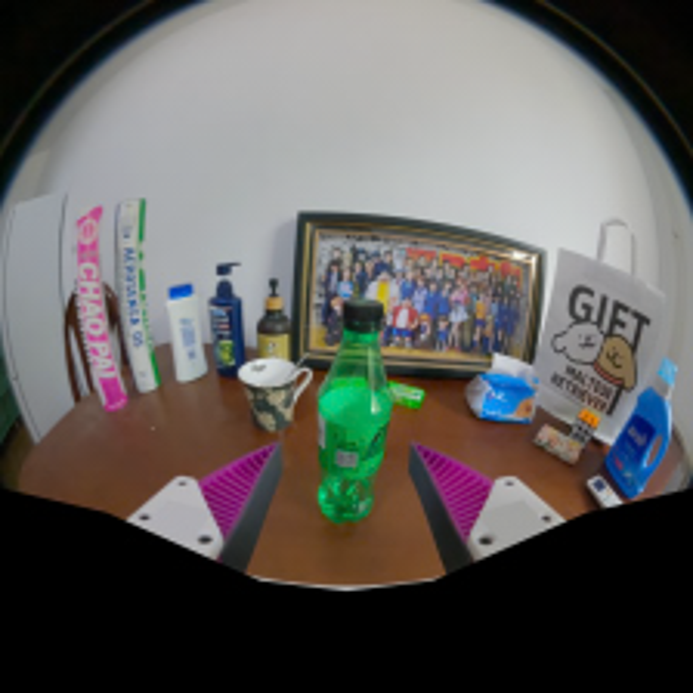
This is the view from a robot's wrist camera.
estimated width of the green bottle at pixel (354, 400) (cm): 5.7
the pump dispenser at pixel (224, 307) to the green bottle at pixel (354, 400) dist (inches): 15.8
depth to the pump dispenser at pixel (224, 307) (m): 0.494
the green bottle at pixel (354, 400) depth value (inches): 7.9
